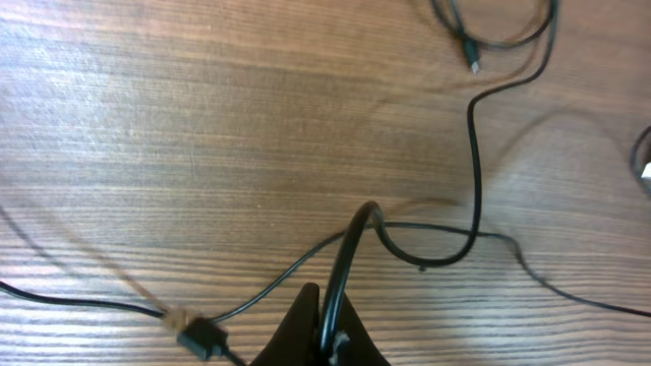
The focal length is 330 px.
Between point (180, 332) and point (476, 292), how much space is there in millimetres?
224

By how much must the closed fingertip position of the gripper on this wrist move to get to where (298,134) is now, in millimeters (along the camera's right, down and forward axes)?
(-17, -66, 123)

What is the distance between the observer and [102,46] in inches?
7.43

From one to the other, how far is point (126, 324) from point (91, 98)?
0.475 feet

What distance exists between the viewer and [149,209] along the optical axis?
0.678 ft

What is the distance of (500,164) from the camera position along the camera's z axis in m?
0.25

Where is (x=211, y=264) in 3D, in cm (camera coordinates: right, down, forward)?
(-7.7, 5.4, 21.9)

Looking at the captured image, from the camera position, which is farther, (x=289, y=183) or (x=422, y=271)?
(x=422, y=271)

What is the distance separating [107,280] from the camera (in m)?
0.21

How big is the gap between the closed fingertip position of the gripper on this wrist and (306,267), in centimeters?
14.1

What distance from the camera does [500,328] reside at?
0.27m

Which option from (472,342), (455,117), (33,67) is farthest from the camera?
(472,342)

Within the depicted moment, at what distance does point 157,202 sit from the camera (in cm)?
20.7

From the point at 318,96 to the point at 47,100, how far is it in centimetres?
15.8

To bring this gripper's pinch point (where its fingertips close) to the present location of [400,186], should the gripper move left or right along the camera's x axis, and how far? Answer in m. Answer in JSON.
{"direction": "right", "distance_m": 0.054}

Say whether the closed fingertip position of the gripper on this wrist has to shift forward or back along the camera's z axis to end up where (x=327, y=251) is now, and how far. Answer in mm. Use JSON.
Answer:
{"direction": "forward", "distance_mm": 139}

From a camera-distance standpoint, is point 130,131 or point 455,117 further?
point 455,117

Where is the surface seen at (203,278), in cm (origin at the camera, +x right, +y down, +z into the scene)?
(-8.2, 6.3, 22.0)

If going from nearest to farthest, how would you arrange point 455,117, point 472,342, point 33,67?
1. point 33,67
2. point 455,117
3. point 472,342

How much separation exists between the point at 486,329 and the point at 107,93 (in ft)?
1.07

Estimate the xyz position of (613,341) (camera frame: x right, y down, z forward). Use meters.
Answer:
(0.265, 0.145, 0.302)

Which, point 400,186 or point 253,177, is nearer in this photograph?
point 253,177

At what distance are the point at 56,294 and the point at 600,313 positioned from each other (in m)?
0.43

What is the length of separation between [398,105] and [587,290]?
24.0 cm

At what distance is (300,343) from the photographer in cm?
6.1

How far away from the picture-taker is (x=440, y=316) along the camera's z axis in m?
0.26

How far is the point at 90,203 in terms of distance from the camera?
0.654 ft
